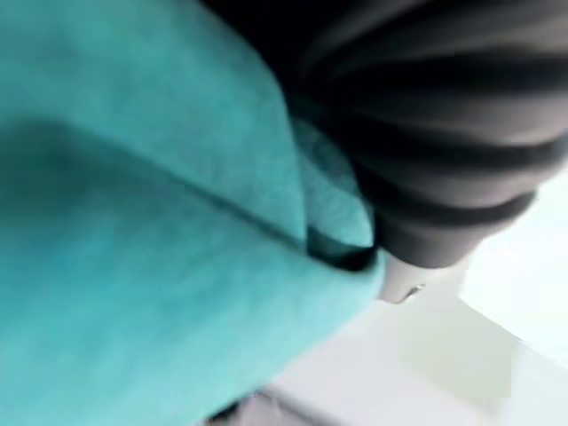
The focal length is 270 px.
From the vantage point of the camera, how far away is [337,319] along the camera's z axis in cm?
7.5

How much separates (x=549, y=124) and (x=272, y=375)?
0.10 m

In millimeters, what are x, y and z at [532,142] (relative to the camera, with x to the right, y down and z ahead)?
(58, -19, 64)

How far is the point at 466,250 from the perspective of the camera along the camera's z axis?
93 millimetres

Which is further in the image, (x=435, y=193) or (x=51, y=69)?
(x=435, y=193)

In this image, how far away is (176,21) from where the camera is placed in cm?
5.2

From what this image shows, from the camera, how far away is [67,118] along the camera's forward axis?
0.04 metres

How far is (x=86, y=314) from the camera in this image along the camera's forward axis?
0.04 meters

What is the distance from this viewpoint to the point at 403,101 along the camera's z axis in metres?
0.06

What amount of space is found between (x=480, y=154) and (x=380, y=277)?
0.145ft

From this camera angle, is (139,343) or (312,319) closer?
(139,343)

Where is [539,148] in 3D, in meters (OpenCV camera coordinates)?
(0.061, -0.018, 0.066)

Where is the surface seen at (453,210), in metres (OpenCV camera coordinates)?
(0.047, -0.003, 0.079)

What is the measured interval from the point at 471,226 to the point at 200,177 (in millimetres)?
78

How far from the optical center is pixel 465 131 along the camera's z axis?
0.06 meters

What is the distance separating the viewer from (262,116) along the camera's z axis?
0.06 meters

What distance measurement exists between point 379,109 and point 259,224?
0.04 m

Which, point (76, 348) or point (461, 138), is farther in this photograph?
point (461, 138)

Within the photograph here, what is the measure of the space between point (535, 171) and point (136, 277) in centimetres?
9.3

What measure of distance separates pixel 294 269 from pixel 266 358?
0.02m

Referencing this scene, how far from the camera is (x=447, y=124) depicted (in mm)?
62
